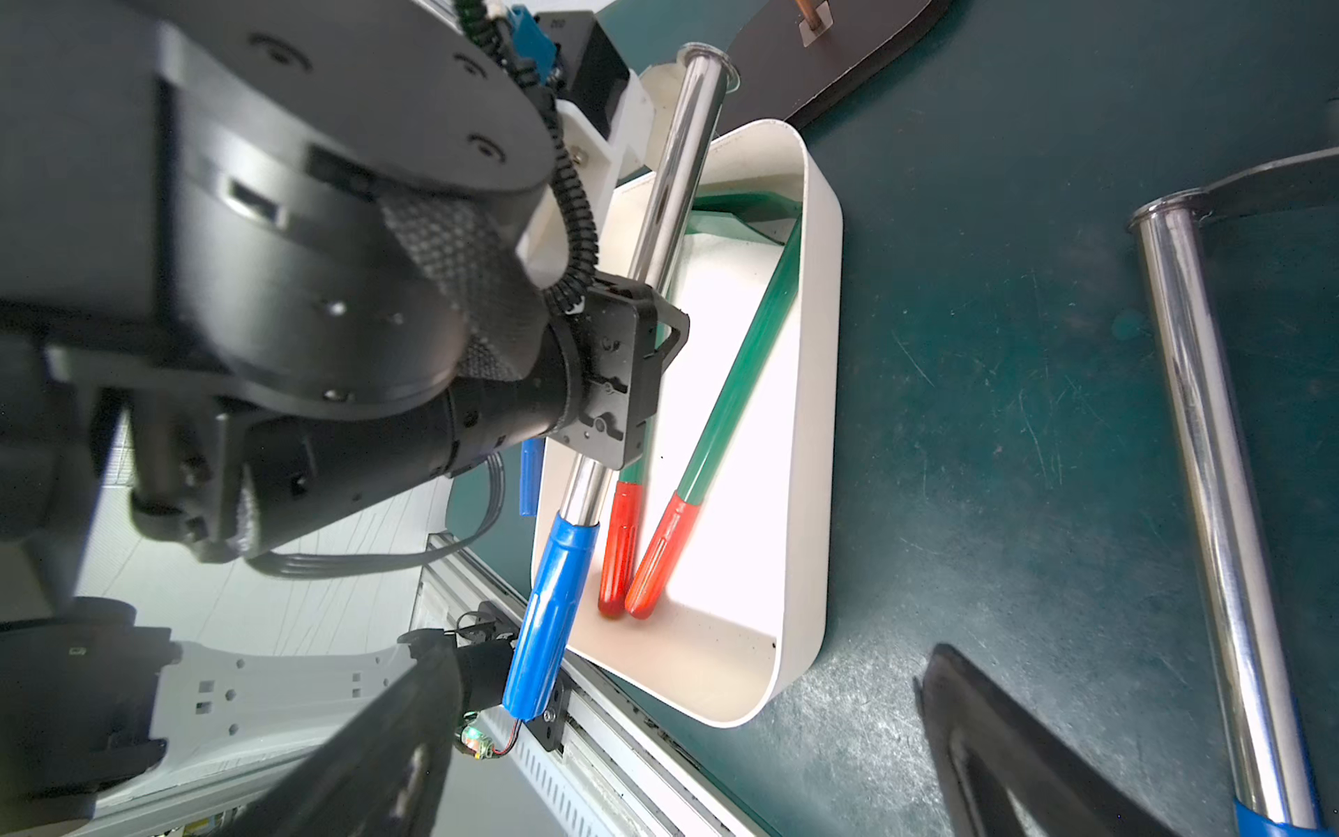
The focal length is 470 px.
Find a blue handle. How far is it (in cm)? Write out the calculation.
Location: (551, 612)
Endpoints: (519, 720), (576, 526)
Size in the image = √((576 - 519)² + (720 - 526)²) = 202 px
True size ≈ 9.9 cm
Depth = focal length × true size / size in the image = 470 × 9.9 / 202 = 23.0 cm
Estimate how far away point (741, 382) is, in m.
0.368
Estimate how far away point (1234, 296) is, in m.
0.217
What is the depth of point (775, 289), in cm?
35.7
